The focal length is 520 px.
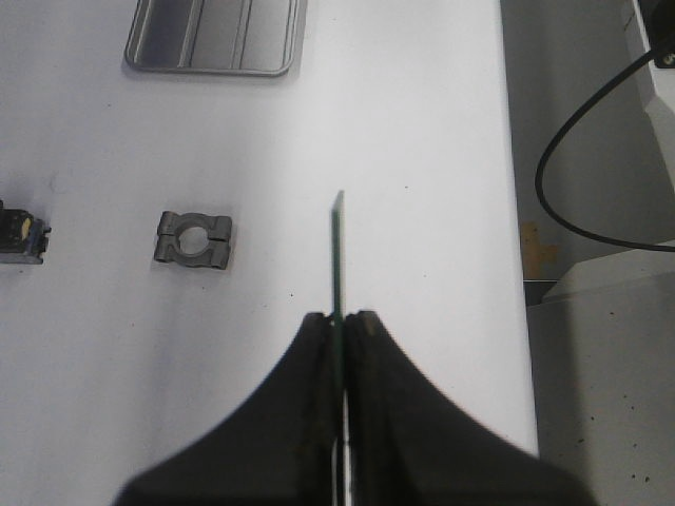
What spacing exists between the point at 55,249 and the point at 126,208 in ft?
0.190

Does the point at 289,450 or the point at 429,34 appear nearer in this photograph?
the point at 289,450

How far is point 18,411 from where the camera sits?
0.347 meters

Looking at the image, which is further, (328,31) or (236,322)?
(328,31)

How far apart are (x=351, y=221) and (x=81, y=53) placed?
11.26 inches

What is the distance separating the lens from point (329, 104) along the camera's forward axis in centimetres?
43.2

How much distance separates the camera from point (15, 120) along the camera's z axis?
0.432 meters

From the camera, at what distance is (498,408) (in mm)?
340

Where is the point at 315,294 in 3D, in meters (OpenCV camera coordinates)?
(-0.016, 0.047, 0.372)

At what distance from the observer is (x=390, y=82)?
438 mm

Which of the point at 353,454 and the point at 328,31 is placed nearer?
the point at 353,454

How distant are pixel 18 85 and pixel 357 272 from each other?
33.3 centimetres

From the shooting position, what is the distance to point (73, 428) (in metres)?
0.342

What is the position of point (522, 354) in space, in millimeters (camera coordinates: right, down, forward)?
(125, 85, 353)

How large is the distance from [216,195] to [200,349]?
0.118 meters

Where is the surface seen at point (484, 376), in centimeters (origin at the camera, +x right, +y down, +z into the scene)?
(9.8, 9.8, 34.7)

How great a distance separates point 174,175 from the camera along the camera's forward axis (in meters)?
0.410

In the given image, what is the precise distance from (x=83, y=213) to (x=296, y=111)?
0.185m

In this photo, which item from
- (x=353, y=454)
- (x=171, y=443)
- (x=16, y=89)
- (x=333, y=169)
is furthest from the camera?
(x=16, y=89)

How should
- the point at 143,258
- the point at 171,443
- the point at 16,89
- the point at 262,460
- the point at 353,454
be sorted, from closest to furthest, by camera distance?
the point at 262,460
the point at 353,454
the point at 171,443
the point at 143,258
the point at 16,89

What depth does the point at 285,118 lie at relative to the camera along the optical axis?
42.8cm

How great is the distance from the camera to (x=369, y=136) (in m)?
0.419

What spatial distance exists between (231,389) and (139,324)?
0.268ft
